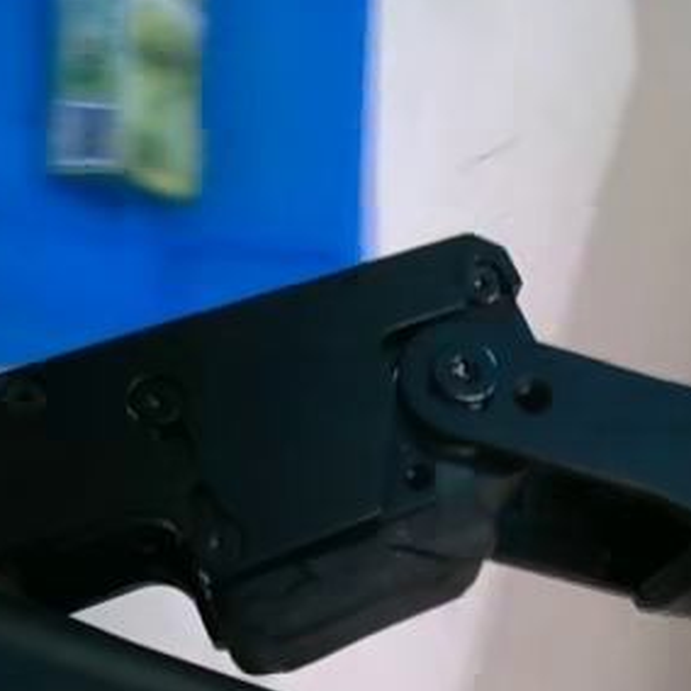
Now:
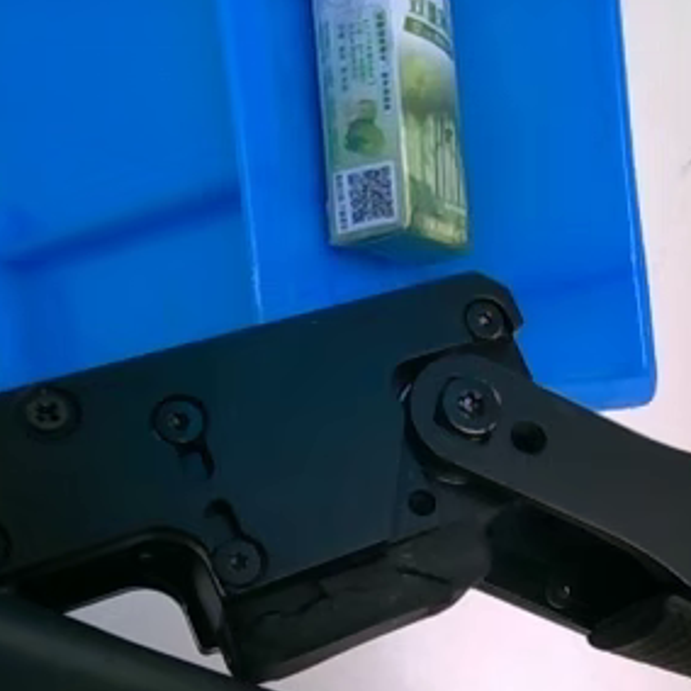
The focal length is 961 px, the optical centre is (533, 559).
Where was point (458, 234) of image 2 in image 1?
[187, 187]
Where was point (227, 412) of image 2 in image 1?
on the gripper
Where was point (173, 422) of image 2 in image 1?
on the gripper
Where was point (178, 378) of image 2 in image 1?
on the gripper
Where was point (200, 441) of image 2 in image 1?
on the gripper
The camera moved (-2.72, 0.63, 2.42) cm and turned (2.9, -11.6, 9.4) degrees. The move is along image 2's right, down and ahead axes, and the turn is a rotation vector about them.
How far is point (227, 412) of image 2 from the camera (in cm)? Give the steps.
In image 1: it moves with the camera, so can't triangulate
Estimated depth ≈ 7.1 cm
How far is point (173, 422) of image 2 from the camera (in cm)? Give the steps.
In image 1: it moves with the camera, so can't triangulate
Estimated depth ≈ 7.0 cm
